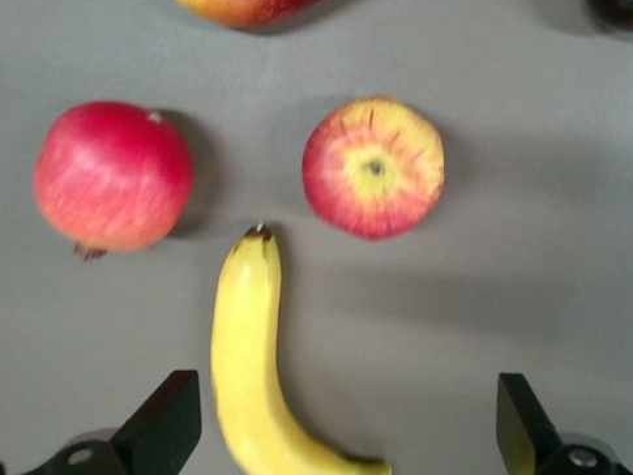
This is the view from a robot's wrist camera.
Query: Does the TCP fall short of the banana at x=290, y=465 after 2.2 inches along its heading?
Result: yes
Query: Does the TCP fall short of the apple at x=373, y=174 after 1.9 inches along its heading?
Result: yes
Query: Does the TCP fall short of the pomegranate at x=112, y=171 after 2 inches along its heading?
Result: yes
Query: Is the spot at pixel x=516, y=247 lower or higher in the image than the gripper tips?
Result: The spot at pixel x=516, y=247 is higher in the image.
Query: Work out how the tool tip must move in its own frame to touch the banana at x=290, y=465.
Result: The fingertips will meet the banana at x=290, y=465 after a gripper-frame move of 4.5 centimetres left, 10.8 centimetres down and 13.6 centimetres forward.
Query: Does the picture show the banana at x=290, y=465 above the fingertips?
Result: No.
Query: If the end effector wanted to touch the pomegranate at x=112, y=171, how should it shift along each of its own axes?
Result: Move the gripper 11.8 centimetres left, 7.3 centimetres up and 8.4 centimetres forward.
